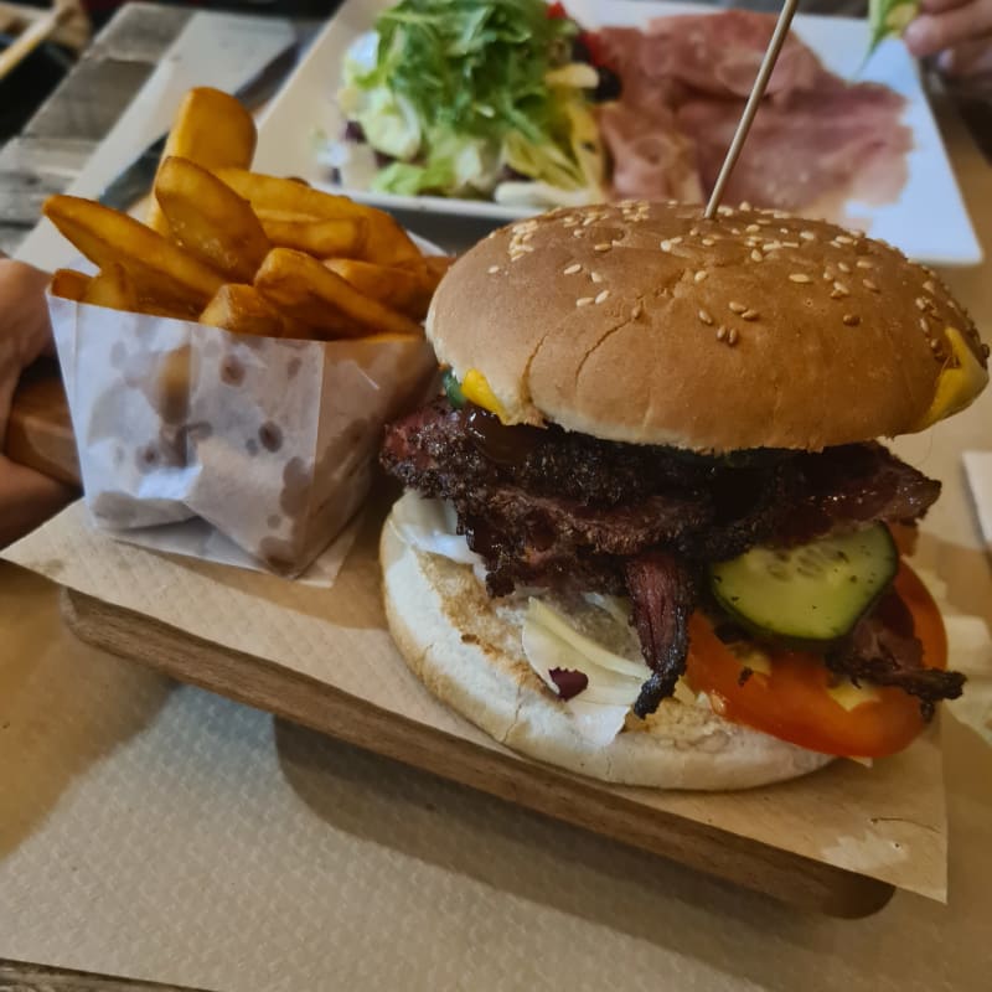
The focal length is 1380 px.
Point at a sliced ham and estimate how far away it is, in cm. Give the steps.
Location: (709, 109)
Edges: (598, 57), (903, 156)
Size in the image = sqrt((903 - 598)^2 + (156 - 57)^2) = 321 px
Physical size ≈ 12.1 cm
Depth = focal length * physical size / size in the image = 1380 * 12.1 / 321 = 52.0 cm
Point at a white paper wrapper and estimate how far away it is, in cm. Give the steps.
Location: (227, 425)
Edges: (71, 403), (376, 448)
Size in the image = sqrt((376 - 71)^2 + (448 - 403)^2) = 308 px
Physical size ≈ 7.1 cm
Depth = focal length * physical size / size in the image = 1380 * 7.1 / 308 = 31.8 cm
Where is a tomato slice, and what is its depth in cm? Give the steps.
Location: (810, 685)
Edges: (693, 690), (946, 665)
Size in the image = sqrt((946 - 693)^2 + (690 - 665)^2) = 254 px
Physical size ≈ 5.3 cm
Depth = focal length * physical size / size in the image = 1380 * 5.3 / 254 = 28.8 cm
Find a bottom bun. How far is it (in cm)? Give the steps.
Location: (532, 713)
Edges: (387, 602), (796, 776)
Size in the image = sqrt((796 - 387)^2 + (776 - 602)^2) = 444 px
Physical size ≈ 9.5 cm
Depth = focal length * physical size / size in the image = 1380 * 9.5 / 444 = 29.5 cm
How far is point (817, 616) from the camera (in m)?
0.286
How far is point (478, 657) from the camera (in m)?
0.296
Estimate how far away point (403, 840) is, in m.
0.311
